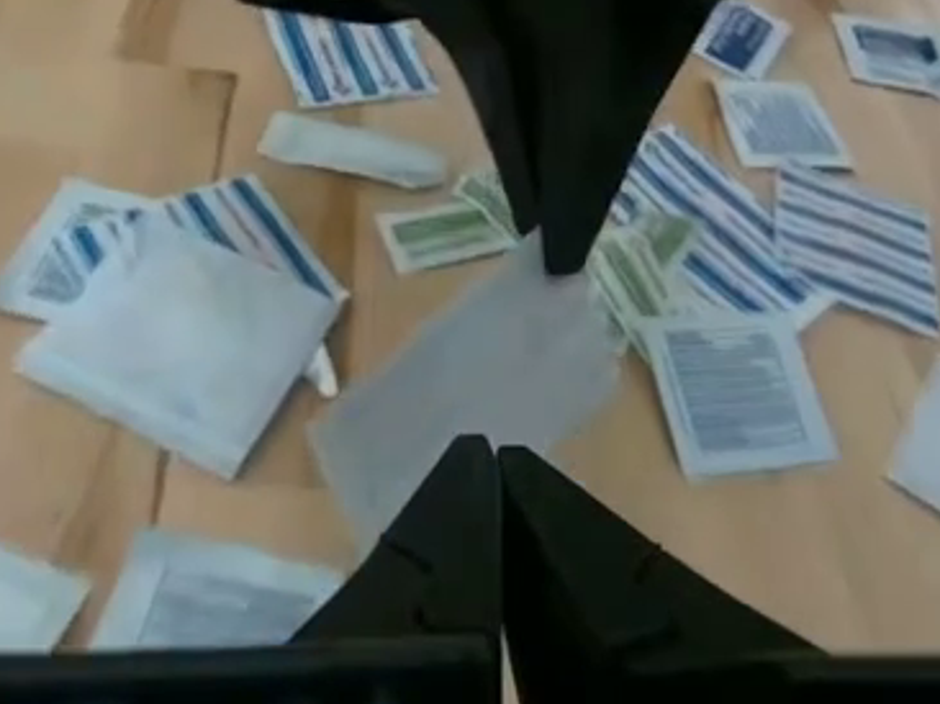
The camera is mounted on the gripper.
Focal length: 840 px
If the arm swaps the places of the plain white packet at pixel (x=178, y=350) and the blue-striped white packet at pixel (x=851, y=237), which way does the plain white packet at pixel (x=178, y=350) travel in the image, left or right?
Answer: right
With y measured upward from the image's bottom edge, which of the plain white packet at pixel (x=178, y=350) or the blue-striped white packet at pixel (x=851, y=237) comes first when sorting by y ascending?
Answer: the plain white packet
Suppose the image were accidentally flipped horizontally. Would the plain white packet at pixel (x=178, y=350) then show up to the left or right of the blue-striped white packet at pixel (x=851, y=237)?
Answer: right
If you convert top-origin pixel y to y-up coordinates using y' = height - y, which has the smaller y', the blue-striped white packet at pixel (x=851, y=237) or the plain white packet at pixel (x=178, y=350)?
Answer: the plain white packet
